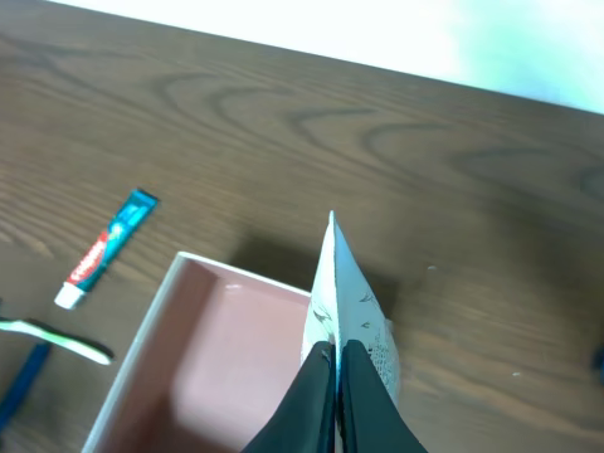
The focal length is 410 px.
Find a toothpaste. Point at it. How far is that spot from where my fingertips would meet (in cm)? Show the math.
Where the fingertips would meet: at (333, 374), depth ~ 9.5 cm
Toothpaste: at (139, 206), depth ~ 46.5 cm
Forward = object depth - fingertip depth = 46.5 - 9.5 = 37.0 cm
Right of the fingertips ~ -22.3 cm
Down from the fingertips ~ -5.5 cm
Straight-line distance = sqrt(forward**2 + right**2 + down**2) = sqrt(37.0**2 + (-22.3)**2 + (-5.5)**2) = 43.5 cm
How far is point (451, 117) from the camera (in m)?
0.48
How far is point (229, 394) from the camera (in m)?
0.40
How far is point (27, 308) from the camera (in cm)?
44.5
